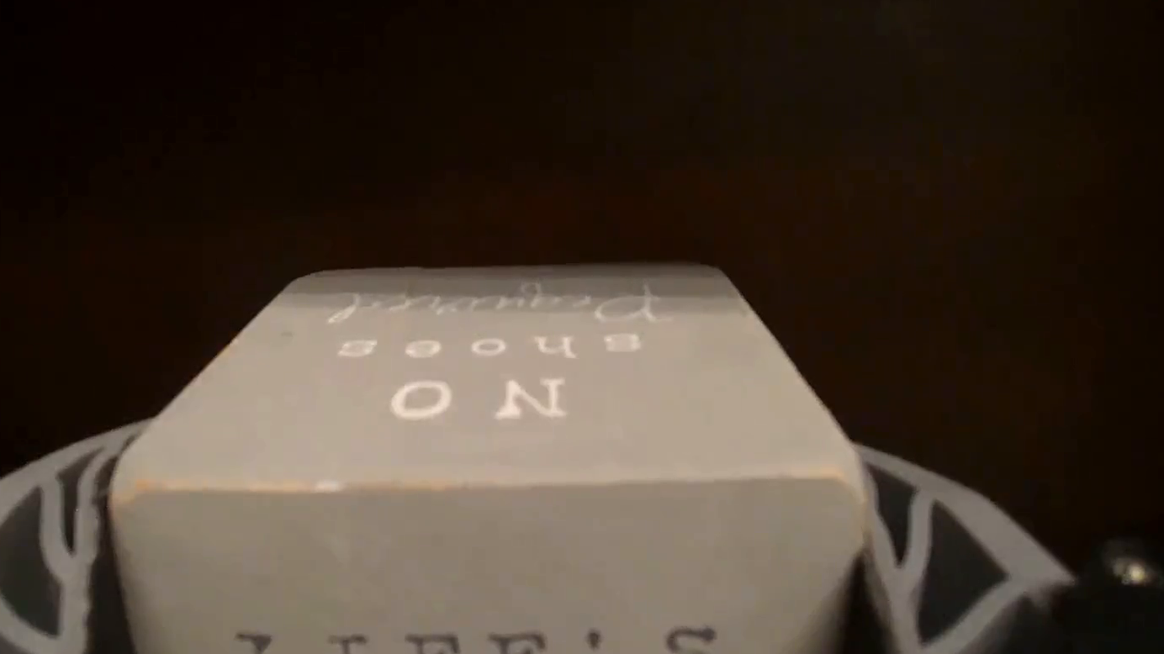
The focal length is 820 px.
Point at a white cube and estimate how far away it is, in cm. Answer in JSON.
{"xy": [487, 556], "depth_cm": 7.4}
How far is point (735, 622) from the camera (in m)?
0.075
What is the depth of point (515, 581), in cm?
7.4
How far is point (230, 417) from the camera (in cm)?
8.9
